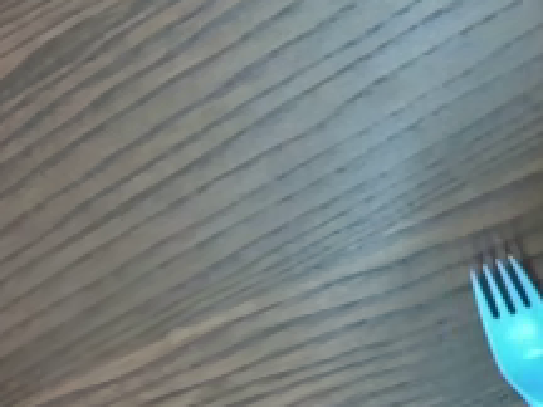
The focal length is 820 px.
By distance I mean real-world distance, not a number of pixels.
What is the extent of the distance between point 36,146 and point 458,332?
0.574ft

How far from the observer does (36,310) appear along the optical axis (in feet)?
1.13

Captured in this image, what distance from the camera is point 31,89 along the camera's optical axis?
0.33m

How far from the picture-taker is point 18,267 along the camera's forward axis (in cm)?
34.3

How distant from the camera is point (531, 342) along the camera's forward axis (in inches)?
11.13

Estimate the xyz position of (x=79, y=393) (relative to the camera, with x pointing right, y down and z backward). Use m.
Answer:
(-0.073, 0.075, -0.344)

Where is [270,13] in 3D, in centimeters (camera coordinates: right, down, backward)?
(0.1, -6.9, -30.0)

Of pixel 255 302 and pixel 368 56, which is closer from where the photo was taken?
pixel 368 56

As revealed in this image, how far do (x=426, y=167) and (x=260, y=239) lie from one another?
0.07 metres

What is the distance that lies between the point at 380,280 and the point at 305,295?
0.097 ft

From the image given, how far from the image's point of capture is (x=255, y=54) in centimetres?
30.4

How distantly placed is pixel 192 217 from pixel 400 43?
102 millimetres

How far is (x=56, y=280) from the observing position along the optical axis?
339mm

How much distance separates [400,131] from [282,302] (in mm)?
79

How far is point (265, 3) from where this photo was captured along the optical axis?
0.983 ft

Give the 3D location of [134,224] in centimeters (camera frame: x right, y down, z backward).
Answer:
(-5.0, 0.8, -32.7)

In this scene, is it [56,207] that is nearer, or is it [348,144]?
[348,144]

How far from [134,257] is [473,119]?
140 millimetres

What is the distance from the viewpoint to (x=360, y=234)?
303 millimetres

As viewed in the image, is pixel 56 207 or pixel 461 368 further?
pixel 56 207

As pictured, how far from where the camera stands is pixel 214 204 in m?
0.32
